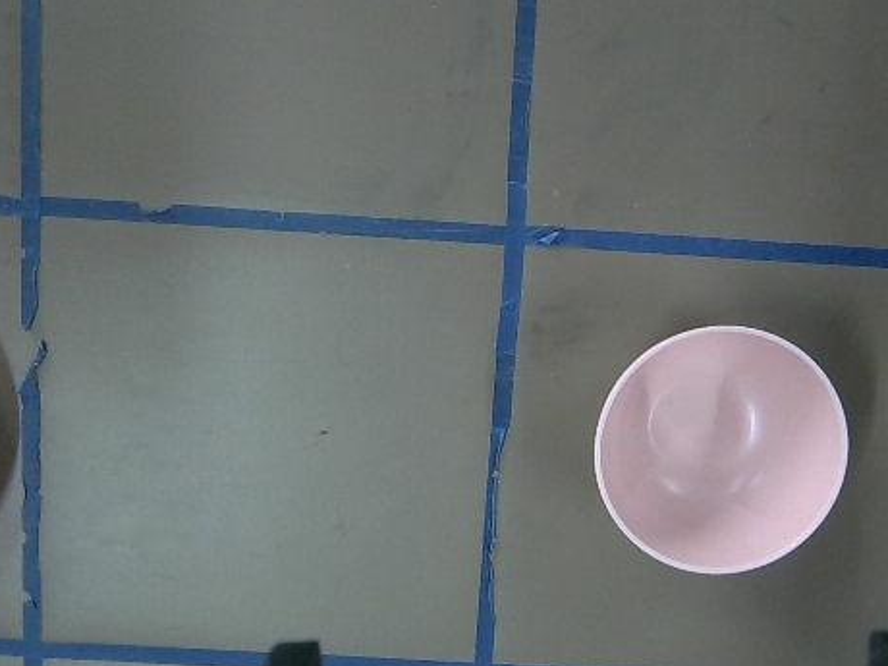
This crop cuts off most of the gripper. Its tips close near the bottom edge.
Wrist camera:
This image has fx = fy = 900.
The lateral move that lines the hand up with the bowl near (722, 439) is 90 mm to the right.
To be level with the bowl near (722, 439), the gripper must still advance 312 mm.
